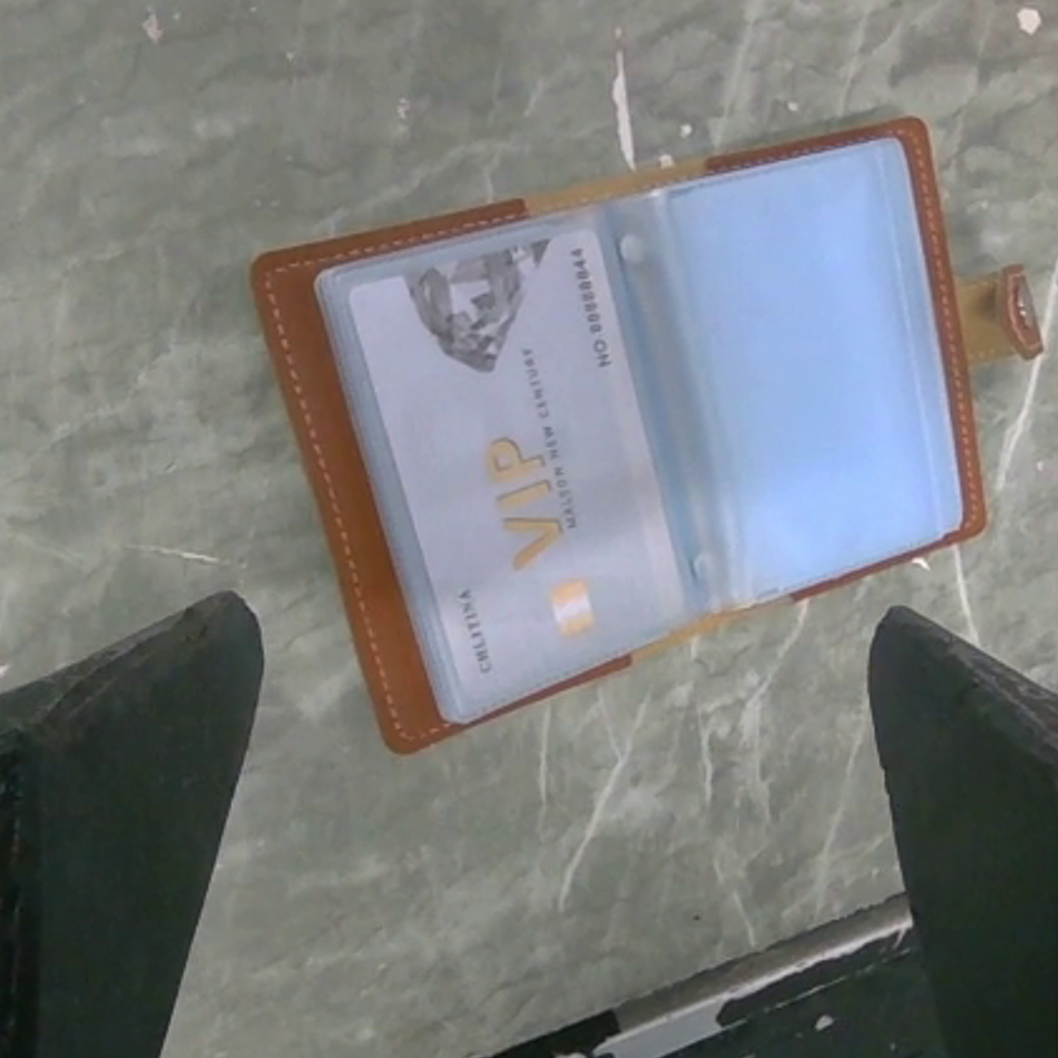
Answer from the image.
> Is the card near (523,471) more than 2 centimetres in width?
Yes.
> how long is the card near (523,471)
Report lengths in cm. Roughly is fine. Spell it out.
Nine centimetres.
